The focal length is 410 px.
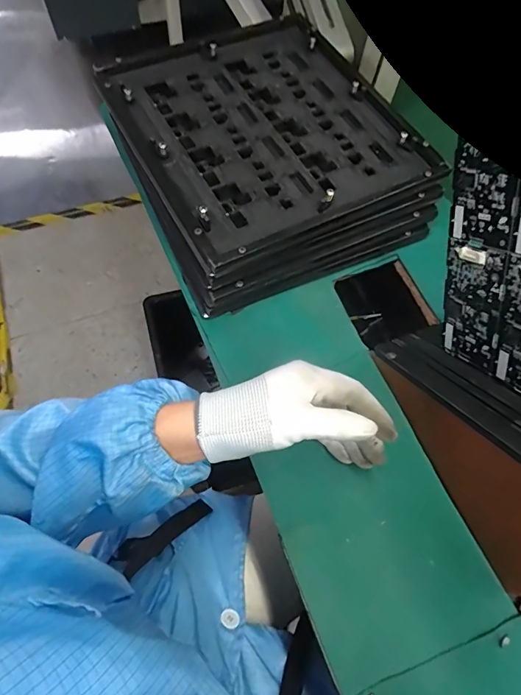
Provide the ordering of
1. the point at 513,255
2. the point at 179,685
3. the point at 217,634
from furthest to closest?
the point at 217,634 → the point at 513,255 → the point at 179,685

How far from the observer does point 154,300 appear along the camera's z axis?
860 mm

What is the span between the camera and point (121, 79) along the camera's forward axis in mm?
452

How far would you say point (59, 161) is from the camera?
150.0 centimetres

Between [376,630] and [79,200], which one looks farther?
[79,200]

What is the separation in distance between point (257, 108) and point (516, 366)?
0.379 m

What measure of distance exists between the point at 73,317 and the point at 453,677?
1175 mm

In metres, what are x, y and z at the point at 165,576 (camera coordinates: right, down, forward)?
(-0.098, 0.238, 0.427)

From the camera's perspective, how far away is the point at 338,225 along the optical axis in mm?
397

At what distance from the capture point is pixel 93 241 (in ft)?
4.342

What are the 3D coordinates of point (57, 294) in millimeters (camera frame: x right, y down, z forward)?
(-606, -157, 1224)

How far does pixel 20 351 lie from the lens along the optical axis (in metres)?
1.137

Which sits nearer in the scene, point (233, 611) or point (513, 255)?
point (513, 255)

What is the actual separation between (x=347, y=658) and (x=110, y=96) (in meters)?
0.572

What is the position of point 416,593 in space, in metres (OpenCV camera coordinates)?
(0.123, 0.193, 0.324)

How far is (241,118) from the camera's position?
45.4cm

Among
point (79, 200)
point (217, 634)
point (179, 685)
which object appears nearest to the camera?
point (179, 685)

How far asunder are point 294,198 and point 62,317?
3.268ft

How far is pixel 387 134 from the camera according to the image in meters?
0.451

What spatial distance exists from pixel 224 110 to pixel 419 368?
347 millimetres

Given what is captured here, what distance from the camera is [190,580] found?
431 mm

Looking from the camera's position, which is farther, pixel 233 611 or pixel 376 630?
pixel 233 611

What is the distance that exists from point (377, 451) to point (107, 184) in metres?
1.625
